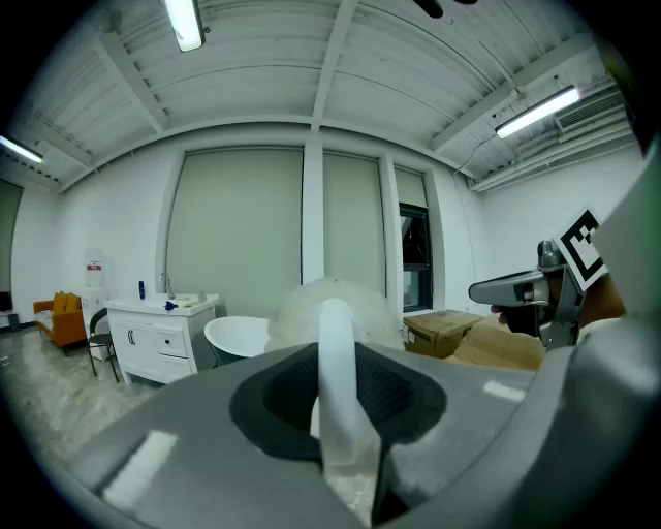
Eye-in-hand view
Say which is nearer to the lens: the spot at (392, 247) or the spot at (419, 222).
The spot at (392, 247)

As seen in the photo, which lies farther from the camera: the spot at (460, 352) or the spot at (323, 253)?
The spot at (323, 253)

How far is the spot at (404, 185) from where the picture was taken? Roughly is fine.
1.9m

